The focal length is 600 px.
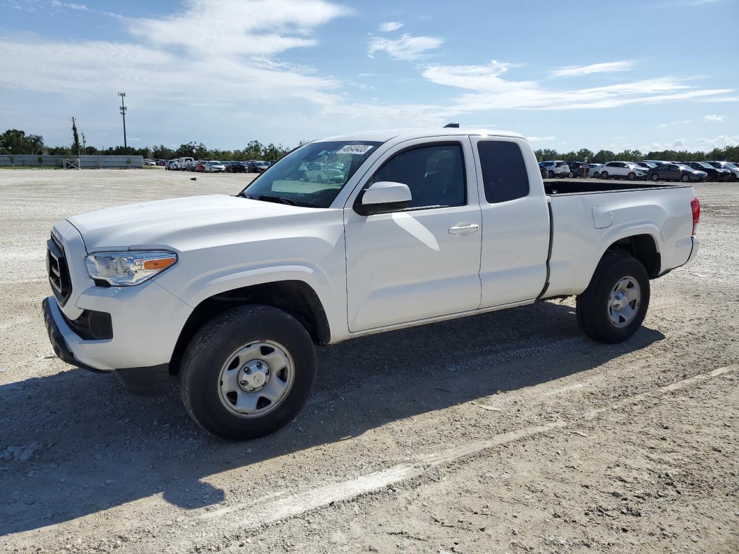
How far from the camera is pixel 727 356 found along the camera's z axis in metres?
5.34

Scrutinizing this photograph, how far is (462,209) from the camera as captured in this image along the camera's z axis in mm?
4535

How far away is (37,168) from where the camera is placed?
65375 mm

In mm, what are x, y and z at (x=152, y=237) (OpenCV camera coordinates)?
(-1251, -228, 3463)

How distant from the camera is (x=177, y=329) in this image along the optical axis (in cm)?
348

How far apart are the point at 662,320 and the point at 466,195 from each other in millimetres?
3304

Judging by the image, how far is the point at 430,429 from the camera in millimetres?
3975

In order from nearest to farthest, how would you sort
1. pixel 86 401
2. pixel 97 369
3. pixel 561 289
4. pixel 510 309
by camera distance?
pixel 97 369, pixel 86 401, pixel 561 289, pixel 510 309

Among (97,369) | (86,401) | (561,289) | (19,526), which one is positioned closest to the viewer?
(19,526)

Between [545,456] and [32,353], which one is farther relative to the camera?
[32,353]

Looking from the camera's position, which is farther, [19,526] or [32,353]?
[32,353]

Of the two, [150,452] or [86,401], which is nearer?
[150,452]

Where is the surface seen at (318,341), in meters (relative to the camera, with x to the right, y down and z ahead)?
(-0.35, 0.45, 4.18)

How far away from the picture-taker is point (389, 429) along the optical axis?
13.1ft

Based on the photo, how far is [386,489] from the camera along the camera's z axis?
327 centimetres

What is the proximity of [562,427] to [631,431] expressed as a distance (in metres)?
0.44

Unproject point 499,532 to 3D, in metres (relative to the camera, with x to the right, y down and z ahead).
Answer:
(0.63, 1.24, 2.91)

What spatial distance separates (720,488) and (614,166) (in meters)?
45.9

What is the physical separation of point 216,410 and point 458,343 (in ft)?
9.12

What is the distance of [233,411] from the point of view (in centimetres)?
369

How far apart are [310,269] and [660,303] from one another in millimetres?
5219

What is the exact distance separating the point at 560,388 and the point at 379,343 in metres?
1.75

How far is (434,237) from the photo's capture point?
436 cm
